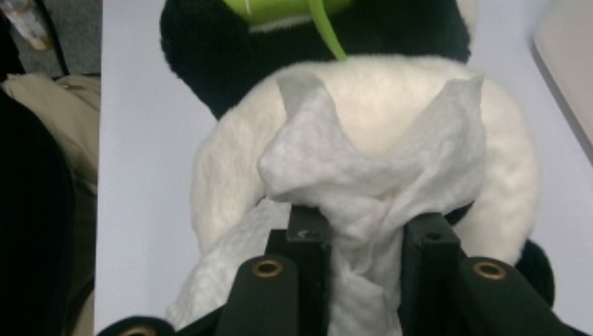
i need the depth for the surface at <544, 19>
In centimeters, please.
26.3 cm

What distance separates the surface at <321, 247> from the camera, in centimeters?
7.4 cm

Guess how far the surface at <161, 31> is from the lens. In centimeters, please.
15.6 cm

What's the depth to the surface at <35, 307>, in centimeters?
26.7 cm

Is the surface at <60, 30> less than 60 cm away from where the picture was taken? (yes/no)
No

